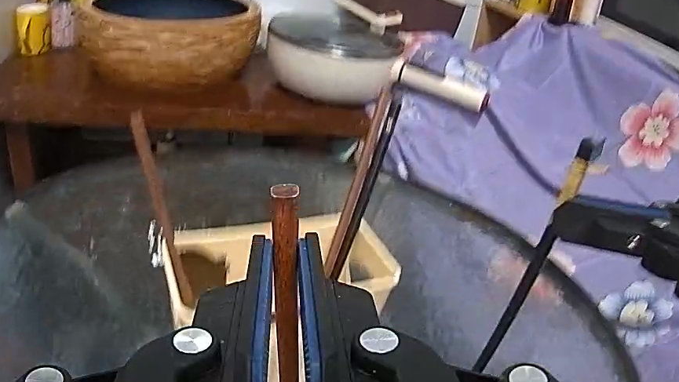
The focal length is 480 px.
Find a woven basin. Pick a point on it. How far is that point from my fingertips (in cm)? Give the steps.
Where the fingertips would meet: pixel (286, 249), depth ≈ 13.1 cm
Woven basin: pixel (141, 36), depth ≈ 81.2 cm
Ahead = object depth - fingertip depth = 81.2 - 13.1 = 68.1 cm
Right of the fingertips ≈ -25.6 cm
Down from the fingertips ≈ -18.8 cm
Distance = sqrt(ahead^2 + right^2 + down^2) = sqrt(68.1^2 + (-25.6)^2 + (-18.8)^2) = 75.1 cm
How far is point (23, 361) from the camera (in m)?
0.34
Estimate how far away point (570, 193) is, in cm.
17.9
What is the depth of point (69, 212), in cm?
54.4
